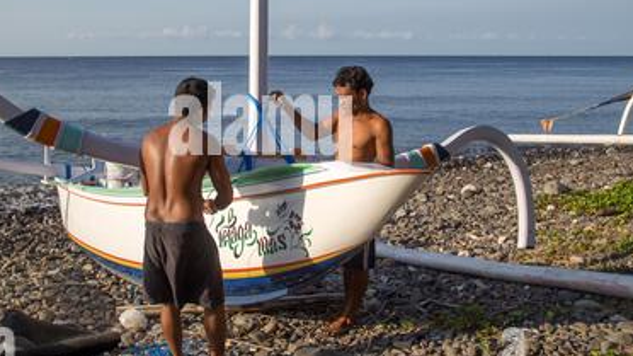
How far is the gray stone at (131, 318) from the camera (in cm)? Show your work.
Opposite edges: (118, 319), (148, 319)
Real span ≈ 24.1 cm
Span in pixels = 148 - 118 = 30 px
Focal length ≈ 760 px
Depth = focal length · real span / span in pixels = 760 · 24.1 / 30 = 610.5 cm
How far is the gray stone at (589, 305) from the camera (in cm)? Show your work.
Opposite edges: (573, 304), (602, 306)
Real span ≈ 22.4 cm
Span in pixels = √((602 - 573)² + (306 - 304)²) = 29 px
Depth = focal length · real span / span in pixels = 760 · 22.4 / 29 = 587.0 cm
